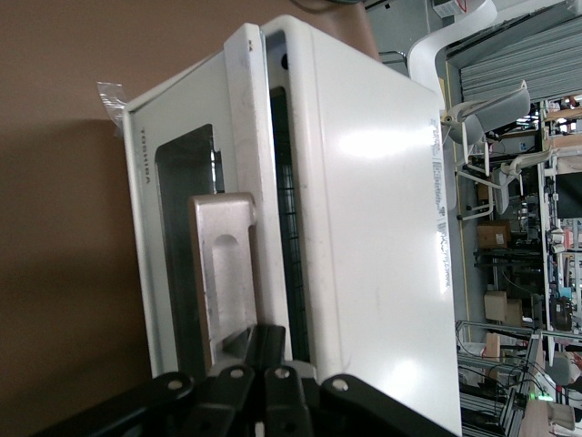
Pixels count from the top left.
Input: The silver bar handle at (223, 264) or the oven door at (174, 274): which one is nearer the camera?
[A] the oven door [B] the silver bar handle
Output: B
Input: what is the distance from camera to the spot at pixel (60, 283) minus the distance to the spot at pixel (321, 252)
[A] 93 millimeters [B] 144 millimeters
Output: A
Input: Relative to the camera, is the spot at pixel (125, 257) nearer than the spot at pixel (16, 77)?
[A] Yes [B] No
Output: B
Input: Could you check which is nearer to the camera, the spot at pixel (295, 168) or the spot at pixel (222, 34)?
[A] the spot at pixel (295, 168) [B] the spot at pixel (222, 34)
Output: A
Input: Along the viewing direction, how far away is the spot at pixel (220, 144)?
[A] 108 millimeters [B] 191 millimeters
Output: B
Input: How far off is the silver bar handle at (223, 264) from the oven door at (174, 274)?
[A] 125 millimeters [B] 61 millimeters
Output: A
